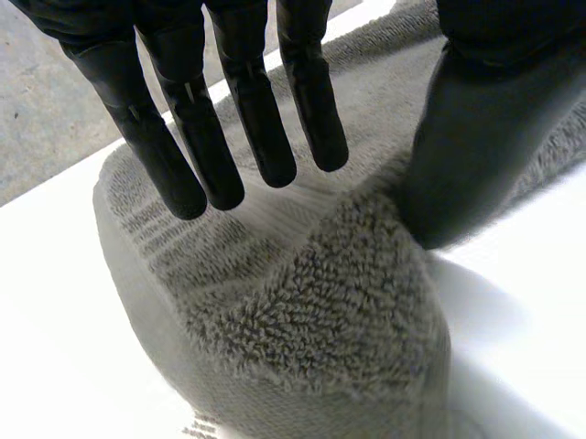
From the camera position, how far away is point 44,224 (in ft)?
1.413

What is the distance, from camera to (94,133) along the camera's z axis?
592mm

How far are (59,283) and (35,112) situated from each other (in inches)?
14.45

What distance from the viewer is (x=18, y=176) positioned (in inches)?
21.81

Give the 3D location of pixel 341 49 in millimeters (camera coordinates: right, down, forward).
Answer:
(41, -150, 311)

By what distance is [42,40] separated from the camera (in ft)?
1.718

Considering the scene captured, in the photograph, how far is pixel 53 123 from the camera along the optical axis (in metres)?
0.558

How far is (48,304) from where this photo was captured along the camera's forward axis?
0.300m

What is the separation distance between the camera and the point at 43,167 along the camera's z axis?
0.568 meters

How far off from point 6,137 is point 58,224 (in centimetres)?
23.5

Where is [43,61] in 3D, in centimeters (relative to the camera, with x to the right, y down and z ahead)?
(-37.3, -24.0, 53.1)

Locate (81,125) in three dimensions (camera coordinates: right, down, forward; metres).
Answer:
(-0.344, -0.158, 0.579)

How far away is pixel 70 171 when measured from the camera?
559 millimetres

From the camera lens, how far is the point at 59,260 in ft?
1.144
